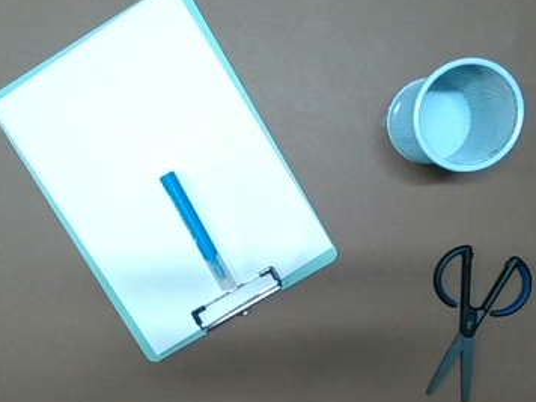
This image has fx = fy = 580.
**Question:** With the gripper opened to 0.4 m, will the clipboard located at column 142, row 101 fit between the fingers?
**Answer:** yes

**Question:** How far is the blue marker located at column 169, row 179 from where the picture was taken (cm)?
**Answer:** 56.3 cm

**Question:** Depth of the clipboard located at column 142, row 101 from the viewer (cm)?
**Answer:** 56.2 cm

